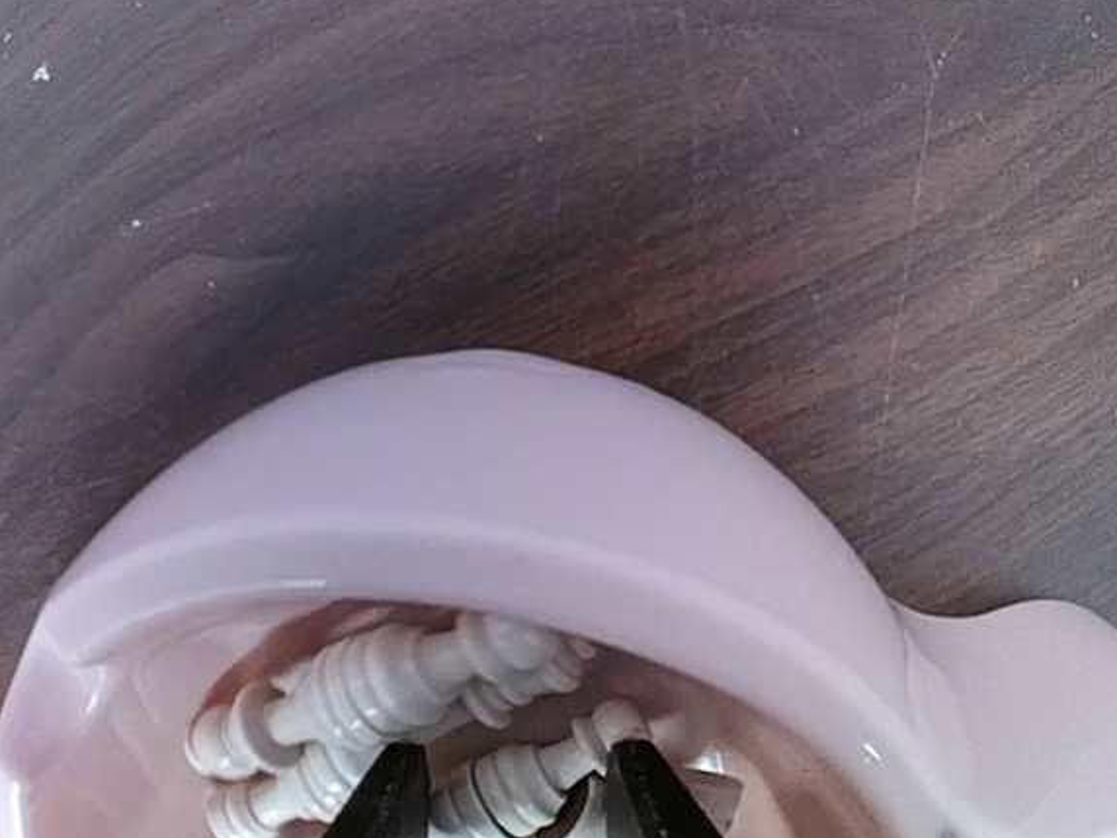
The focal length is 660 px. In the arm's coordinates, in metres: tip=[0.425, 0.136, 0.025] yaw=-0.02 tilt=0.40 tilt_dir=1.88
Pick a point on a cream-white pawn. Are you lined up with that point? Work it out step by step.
Cream-white pawn: pixel (504, 796)
Where the gripper would land: (518, 775)
Gap right in the image: about -0.002 m
Gap up in the image: about -0.001 m
Image right, in the arm's axes = (cos(yaw), sin(yaw)) = (cos(-0.02), sin(-0.02)) = (1.000, -0.020)
Image up, in the arm's axes = (-sin(yaw), cos(yaw)) = (0.020, 1.000)
Move = gap right * image right + gap up * image up = -0.002 * (1.000, -0.020) + (-0.001) * (0.020, 1.000) = (-0.002, -0.001) m
New position = tip + move = (0.425, 0.136) + (-0.002, -0.001) = (0.423, 0.135) m
Length of the move = sqrt((-0.002)^2 + (-0.001)^2) = 0.002 m
Lined up (within 0.02 m)? 0.002 < 0.02, so yes
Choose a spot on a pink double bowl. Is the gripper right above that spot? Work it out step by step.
Pink double bowl: pixel (916, 753)
Where the gripper would land: (518, 775)
Gap right in the image: about 0.044 m
Gap up in the image: about 0.023 m
Image right, in the arm's axes = (cos(yaw), sin(yaw)) = (cos(-0.02), sin(-0.02)) = (1.000, -0.020)
Image up, in the arm's axes = (-sin(yaw), cos(yaw)) = (0.020, 1.000)
Move = gap right * image right + gap up * image up = 0.044 * (1.000, -0.020) + 0.023 * (0.020, 1.000) = (0.044, 0.022) m
New position = tip + move = (0.425, 0.136) + (0.044, 0.022) = (0.469, 0.158) m
Length of the move = sqrt(0.044^2 + 0.022^2) = 0.049 m
Lined up (within 0.02 m)? 0.049 >= 0.02, so no
